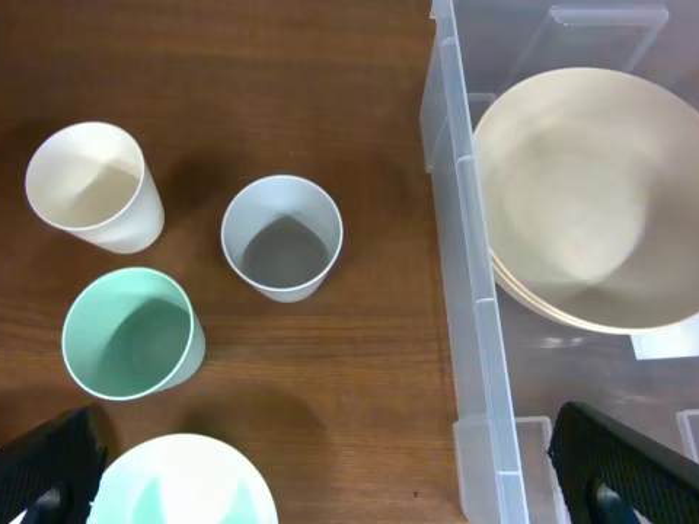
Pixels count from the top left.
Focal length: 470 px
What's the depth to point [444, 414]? 35.2 centimetres
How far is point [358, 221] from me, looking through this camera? 39.5 centimetres
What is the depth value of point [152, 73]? 42.6 centimetres
